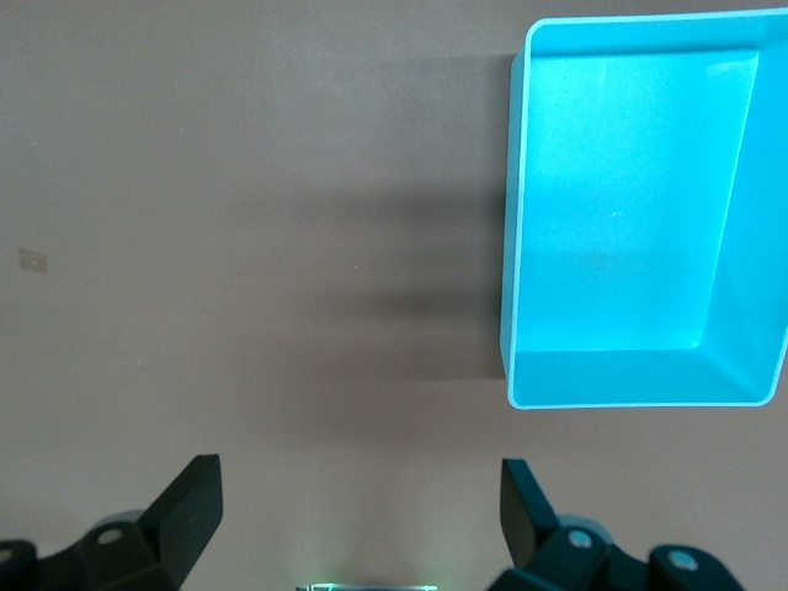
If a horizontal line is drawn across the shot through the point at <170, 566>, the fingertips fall above it.
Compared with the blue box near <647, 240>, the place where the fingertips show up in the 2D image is lower.
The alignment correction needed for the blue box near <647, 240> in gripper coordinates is 0.269m right and 0.080m up.
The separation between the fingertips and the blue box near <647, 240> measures 0.432m.
